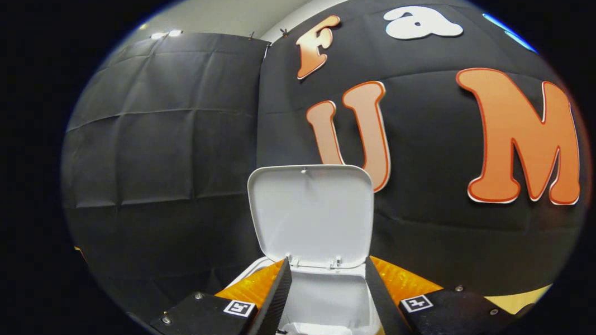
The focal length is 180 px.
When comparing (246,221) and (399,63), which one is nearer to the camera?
(399,63)

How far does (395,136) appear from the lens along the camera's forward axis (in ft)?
1.157

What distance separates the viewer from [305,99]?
0.573 meters

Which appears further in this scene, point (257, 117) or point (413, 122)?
point (257, 117)

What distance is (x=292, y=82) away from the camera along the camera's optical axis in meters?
0.626

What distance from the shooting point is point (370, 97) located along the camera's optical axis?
347mm

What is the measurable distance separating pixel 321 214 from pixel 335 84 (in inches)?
17.09

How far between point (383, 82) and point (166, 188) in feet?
2.999

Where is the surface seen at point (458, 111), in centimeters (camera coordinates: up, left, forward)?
(13.5, -29.8, 22.3)

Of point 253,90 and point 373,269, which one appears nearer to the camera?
point 373,269

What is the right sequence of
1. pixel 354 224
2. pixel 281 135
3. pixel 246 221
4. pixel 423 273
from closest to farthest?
pixel 354 224
pixel 423 273
pixel 246 221
pixel 281 135

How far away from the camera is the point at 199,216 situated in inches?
27.86

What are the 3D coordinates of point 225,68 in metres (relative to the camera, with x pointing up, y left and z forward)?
(0.564, 0.379, 0.716)

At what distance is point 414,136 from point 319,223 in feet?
0.922

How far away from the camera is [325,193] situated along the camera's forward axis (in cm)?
23.9

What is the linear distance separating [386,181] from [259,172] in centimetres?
28.9

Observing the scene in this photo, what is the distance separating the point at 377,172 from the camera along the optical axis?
392 millimetres

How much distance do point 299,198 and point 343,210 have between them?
0.214 ft

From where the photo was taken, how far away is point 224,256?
2.311 ft

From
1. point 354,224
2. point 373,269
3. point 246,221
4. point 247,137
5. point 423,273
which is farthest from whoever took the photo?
point 247,137

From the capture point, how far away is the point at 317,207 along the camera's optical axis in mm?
245

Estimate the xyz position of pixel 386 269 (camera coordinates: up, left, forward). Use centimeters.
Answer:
(-8.4, -6.3, 9.9)

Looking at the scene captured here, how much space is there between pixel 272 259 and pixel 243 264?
542 mm
